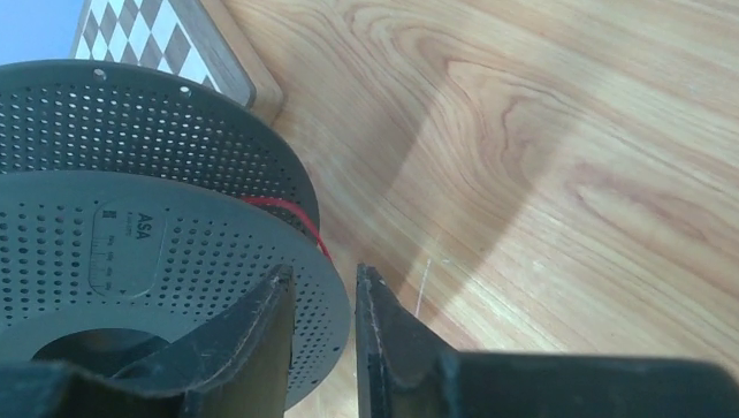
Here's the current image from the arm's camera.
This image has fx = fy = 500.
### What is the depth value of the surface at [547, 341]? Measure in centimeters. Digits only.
21

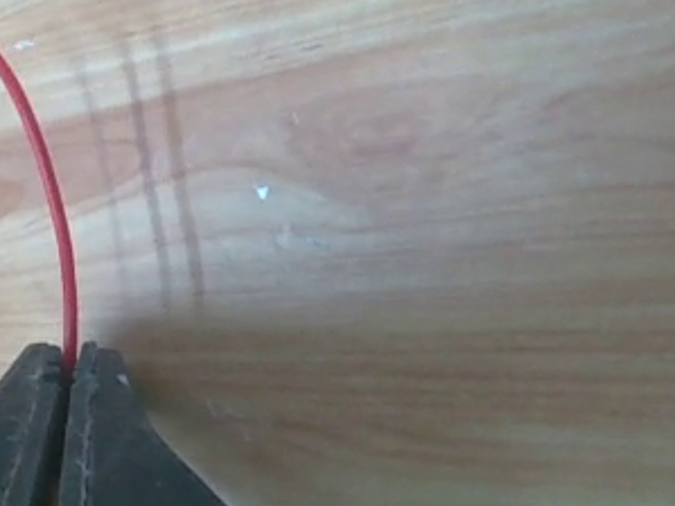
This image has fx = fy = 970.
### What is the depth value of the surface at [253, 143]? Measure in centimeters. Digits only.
13

